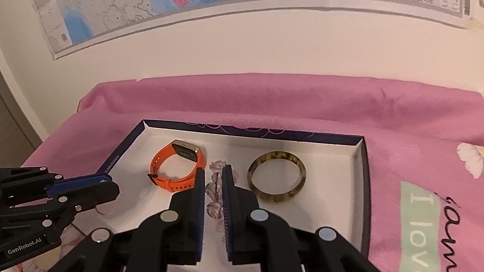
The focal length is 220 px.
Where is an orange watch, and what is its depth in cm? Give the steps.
Pixel: (183, 149)
Opposite edges: (163, 189), (190, 143)
Span in the image = sqrt((190 - 163)**2 + (189 - 143)**2) = 53 px
Physical span ~ 6.3 cm
Depth = focal length * physical span / span in the image = 220 * 6.3 / 53 = 26.2 cm
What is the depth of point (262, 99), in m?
0.318
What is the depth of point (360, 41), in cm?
22.6
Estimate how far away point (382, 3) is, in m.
0.180
